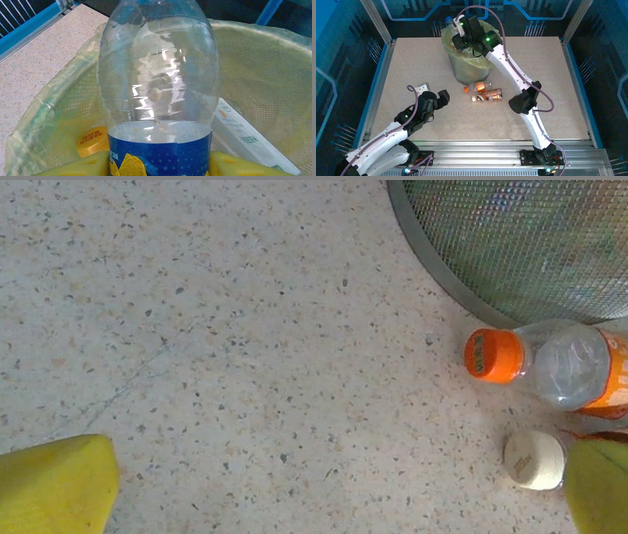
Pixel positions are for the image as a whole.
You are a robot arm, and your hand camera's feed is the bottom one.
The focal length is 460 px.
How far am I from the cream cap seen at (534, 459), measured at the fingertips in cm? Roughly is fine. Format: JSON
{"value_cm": 20}

